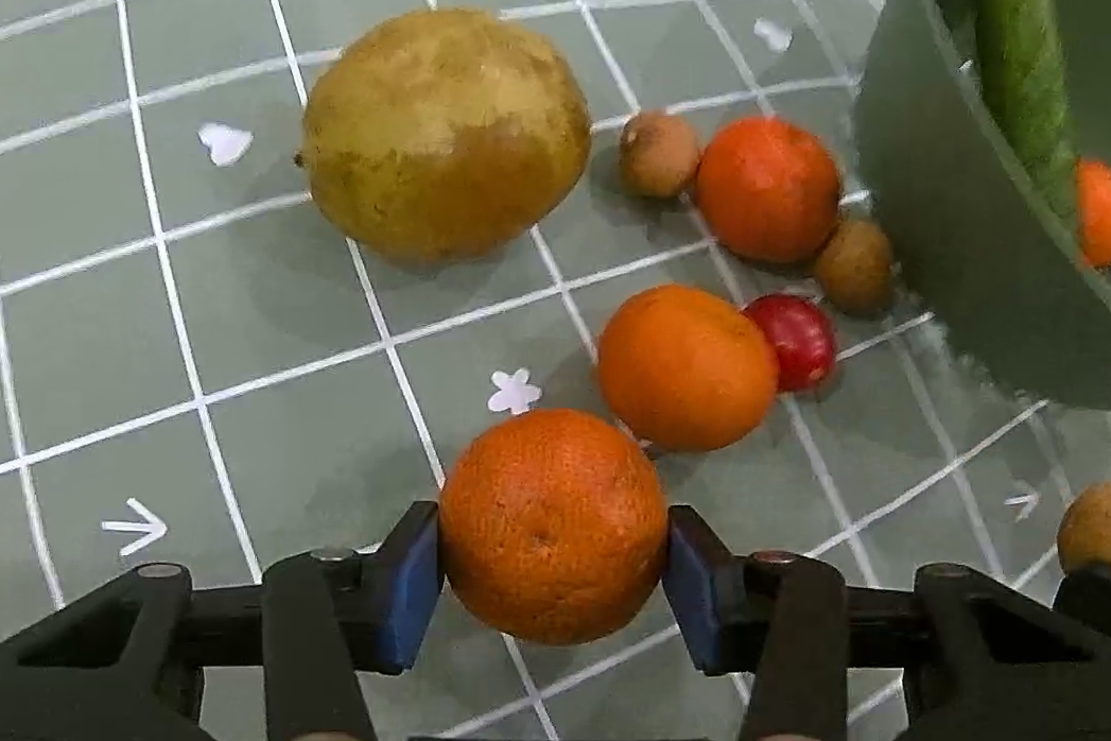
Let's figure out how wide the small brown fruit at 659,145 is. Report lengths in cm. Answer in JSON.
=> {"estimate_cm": 2.3}
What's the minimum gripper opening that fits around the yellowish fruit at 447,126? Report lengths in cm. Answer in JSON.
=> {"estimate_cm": 6.5}
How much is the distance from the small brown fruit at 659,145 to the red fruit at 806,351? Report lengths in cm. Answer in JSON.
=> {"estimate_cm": 7.0}
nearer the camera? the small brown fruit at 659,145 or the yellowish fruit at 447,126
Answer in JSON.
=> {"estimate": "yellowish fruit"}
